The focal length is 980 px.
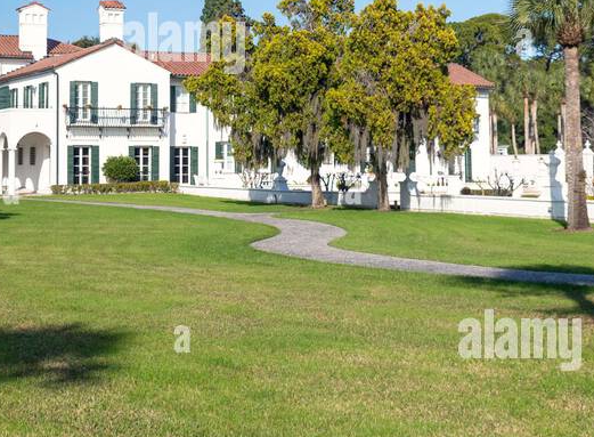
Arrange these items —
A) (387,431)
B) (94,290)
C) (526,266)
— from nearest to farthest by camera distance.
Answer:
(387,431) → (94,290) → (526,266)

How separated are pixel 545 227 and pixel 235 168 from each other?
24388mm

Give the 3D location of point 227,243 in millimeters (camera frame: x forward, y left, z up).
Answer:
(24567, 1742, -608)

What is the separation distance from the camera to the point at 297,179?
166 feet

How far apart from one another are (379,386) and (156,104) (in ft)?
156

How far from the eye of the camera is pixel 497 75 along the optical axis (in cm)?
6948

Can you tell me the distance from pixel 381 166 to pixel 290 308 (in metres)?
25.8

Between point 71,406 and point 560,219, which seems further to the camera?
point 560,219

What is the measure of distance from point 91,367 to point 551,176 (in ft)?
111

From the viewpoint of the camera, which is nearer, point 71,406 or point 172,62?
point 71,406

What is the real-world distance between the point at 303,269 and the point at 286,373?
9.51 metres

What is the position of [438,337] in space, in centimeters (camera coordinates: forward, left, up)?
(1202, -162, -135)

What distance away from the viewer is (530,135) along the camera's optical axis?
227 feet

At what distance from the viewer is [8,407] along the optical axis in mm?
8119

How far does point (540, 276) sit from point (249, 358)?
9085 mm

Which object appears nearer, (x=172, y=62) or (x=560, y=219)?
(x=560, y=219)

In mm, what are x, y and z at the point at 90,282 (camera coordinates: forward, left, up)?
(16639, 3501, -1085)

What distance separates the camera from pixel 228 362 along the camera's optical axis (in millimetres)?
10185

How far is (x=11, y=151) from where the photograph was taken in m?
52.2

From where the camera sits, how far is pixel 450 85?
38018mm

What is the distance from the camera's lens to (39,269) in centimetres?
1832

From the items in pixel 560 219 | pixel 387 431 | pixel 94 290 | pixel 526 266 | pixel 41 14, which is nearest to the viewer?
pixel 387 431

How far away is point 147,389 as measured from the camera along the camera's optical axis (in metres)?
8.88
